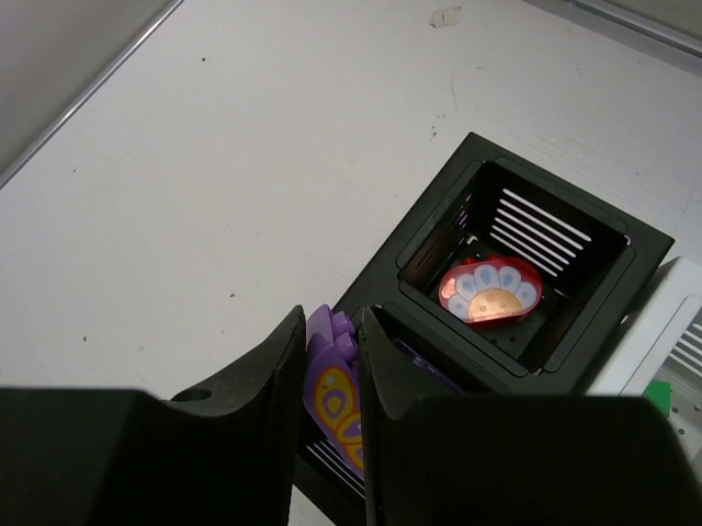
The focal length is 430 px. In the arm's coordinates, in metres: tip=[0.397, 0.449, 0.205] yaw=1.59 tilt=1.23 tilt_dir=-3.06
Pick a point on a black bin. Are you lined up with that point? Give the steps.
Black bin: at (439, 318)
Spot straight below the gripper: (337, 321)
Gap right in the image ≈ 0.037 m
Gap up in the image ≈ 0.010 m
Image right, in the arm's axes = (cos(yaw), sin(yaw)) = (cos(1.59), sin(1.59)) = (-0.019, 1.000)
Image up, in the arm's axes = (-sin(yaw), cos(yaw)) = (-1.000, -0.019)
Move = gap right × image right + gap up × image up = 0.037 × (-0.019, 1.000) + 0.010 × (-1.000, -0.019) = (-0.011, 0.037) m
Goal = tip + move = (0.397, 0.449) + (-0.011, 0.037) = (0.386, 0.486) m
Distance to move = √((-0.011)² + 0.037²) = 0.039 m
Lined up (within 0.02 m)? 0.039 ≥ 0.02, so no
